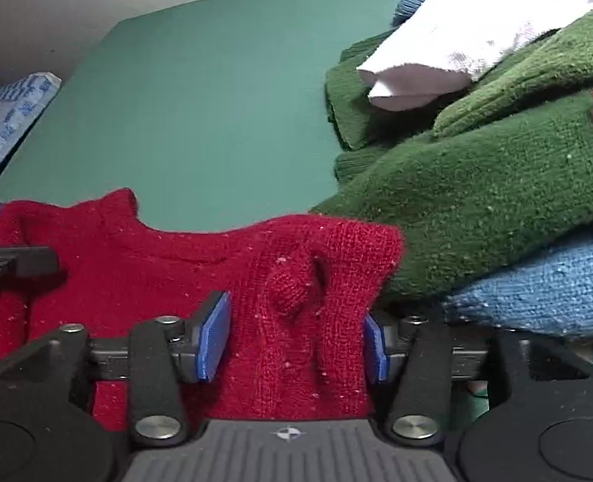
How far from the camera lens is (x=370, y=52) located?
23.3cm

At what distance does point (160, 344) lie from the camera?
0.087 m

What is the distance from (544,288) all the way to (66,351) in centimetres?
10.9

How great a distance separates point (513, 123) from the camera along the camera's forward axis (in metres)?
0.102

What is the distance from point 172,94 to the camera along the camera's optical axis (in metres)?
0.323

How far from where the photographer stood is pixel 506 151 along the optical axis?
0.100 metres

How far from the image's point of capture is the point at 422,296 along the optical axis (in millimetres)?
128

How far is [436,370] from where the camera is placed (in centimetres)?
7.8

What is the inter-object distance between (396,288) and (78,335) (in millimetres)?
91

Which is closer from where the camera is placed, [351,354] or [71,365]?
[71,365]

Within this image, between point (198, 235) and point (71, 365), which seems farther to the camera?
point (198, 235)

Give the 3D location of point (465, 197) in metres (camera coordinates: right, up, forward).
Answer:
(0.046, 0.011, 0.113)

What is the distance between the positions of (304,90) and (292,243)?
145mm

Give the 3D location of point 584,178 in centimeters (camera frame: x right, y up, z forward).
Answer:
(6.2, 1.2, 7.8)

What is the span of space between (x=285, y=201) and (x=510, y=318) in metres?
0.144

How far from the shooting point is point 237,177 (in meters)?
0.249

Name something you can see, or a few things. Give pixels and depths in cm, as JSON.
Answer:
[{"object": "white garment", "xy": [499, 5], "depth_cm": 12.7}, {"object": "dark red knitted sweater", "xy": [152, 275], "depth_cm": 20.0}, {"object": "green sweater", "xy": [528, 117], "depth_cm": 10.0}]

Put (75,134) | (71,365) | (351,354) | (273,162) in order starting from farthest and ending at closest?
(75,134), (273,162), (351,354), (71,365)
